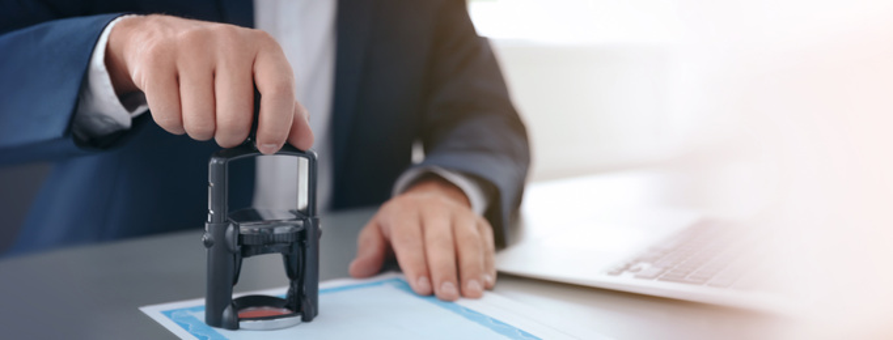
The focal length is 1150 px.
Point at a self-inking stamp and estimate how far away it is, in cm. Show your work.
Location: (261, 241)
Endpoints: (250, 140), (262, 328)
Apparent span = sqrt((262 - 250)**2 + (328 - 140)**2) = 188 px
Real span ~ 12.6 cm
Distance = focal length * real span / apparent span = 1150 * 12.6 / 188 = 77.1 cm
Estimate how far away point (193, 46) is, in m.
0.739
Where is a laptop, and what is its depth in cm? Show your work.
Location: (648, 254)
Endpoints: (496, 254), (777, 272)
Apparent span = sqrt((777 - 496)**2 + (272 - 254)**2) = 282 px
Real span ~ 23.6 cm
Distance = focal length * real span / apparent span = 1150 * 23.6 / 282 = 96.2 cm
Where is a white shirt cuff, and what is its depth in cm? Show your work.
Location: (104, 98)
Endpoints: (101, 136), (109, 22)
Apparent span = sqrt((109 - 101)**2 + (136 - 22)**2) = 114 px
Real span ~ 8.6 cm
Distance = focal length * real span / apparent span = 1150 * 8.6 / 114 = 86.8 cm
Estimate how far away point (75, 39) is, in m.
0.854
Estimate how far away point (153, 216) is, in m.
1.200
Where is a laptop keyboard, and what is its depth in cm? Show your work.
Location: (698, 258)
Endpoints: (608, 271), (760, 254)
Apparent span = sqrt((760 - 608)**2 + (271 - 254)**2) = 153 px
Real span ~ 12.6 cm
Distance = focal length * real span / apparent span = 1150 * 12.6 / 153 = 94.7 cm
